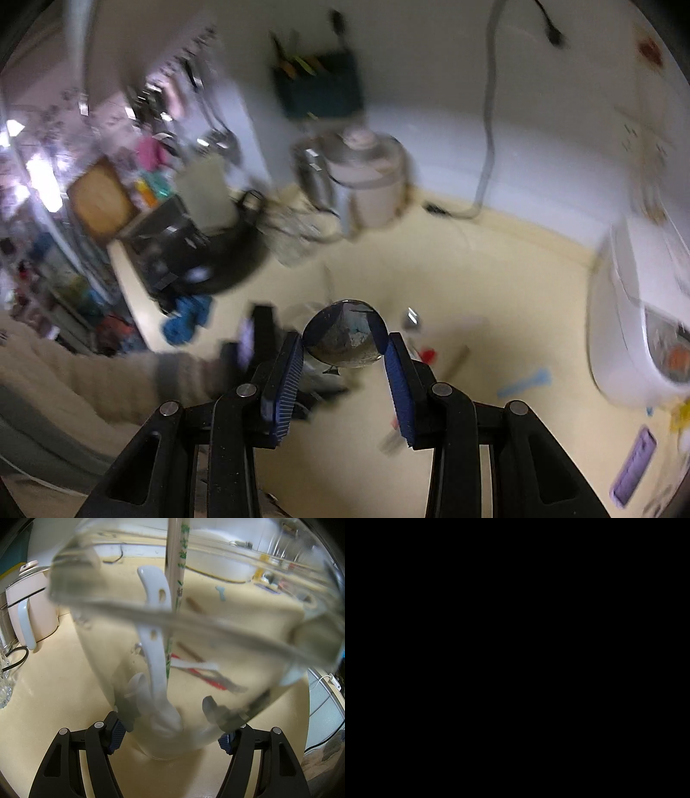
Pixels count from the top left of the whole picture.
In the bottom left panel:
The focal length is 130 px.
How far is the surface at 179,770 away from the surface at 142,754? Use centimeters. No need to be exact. about 4 cm
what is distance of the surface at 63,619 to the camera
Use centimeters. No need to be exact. about 32 cm
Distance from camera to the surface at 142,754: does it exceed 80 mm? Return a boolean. true
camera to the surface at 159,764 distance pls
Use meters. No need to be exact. about 0.11 m
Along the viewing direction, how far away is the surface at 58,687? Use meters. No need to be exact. about 0.16 m
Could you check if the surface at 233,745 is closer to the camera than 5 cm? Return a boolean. false
